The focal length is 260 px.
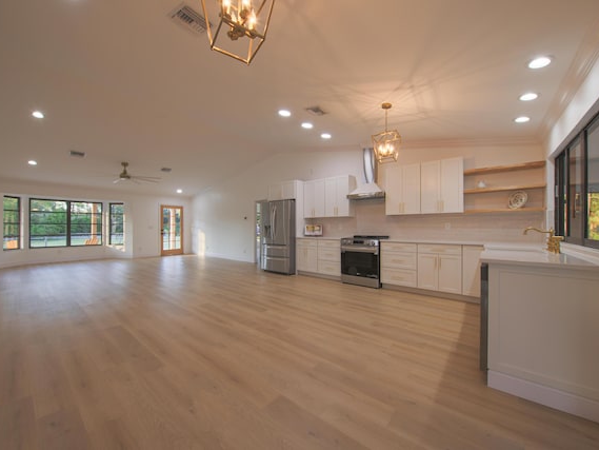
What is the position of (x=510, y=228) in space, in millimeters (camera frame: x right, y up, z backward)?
(3257, -50, -4146)

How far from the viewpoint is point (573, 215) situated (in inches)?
116

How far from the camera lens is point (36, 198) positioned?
7.61 meters

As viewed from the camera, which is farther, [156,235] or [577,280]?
[156,235]

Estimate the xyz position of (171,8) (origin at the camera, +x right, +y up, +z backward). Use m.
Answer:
(-1.08, 1.80, -2.11)

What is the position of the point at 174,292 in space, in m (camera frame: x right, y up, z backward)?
(-2.20, -1.18, -4.43)

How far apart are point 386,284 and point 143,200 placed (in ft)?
29.7

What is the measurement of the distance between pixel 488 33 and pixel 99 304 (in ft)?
18.0

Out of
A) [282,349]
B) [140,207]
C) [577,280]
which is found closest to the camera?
[577,280]

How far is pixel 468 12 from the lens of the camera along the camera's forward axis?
1924 millimetres

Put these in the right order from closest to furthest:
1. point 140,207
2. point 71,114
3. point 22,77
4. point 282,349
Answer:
point 282,349, point 22,77, point 71,114, point 140,207

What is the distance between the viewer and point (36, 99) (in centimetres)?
395

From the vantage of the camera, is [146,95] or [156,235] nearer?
[146,95]

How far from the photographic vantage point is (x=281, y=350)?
240cm

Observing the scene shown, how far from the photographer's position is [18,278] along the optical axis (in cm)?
549

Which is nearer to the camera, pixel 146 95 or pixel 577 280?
pixel 577 280

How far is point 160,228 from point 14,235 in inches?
157

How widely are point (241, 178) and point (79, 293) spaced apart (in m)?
5.35

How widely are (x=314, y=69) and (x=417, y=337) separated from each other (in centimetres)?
303

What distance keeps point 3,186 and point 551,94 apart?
11.6 metres

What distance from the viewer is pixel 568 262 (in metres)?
1.69

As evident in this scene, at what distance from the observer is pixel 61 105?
4.21m

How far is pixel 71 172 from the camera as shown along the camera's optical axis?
6878mm
